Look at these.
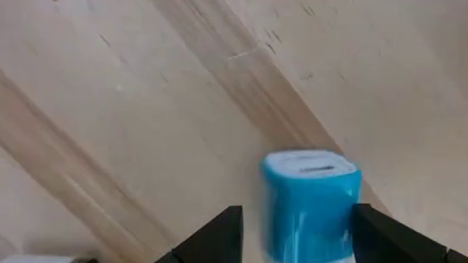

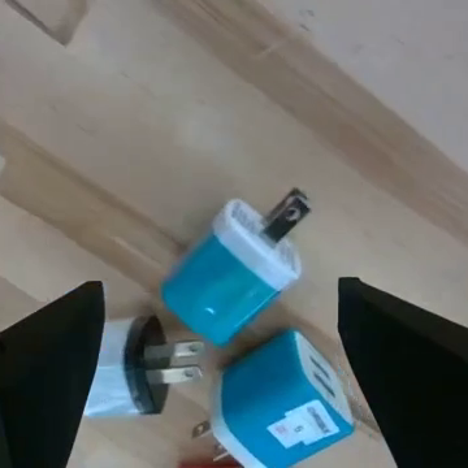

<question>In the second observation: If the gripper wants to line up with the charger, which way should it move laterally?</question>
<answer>Left</answer>
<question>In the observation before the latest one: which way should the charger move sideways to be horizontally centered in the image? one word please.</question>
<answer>Left</answer>
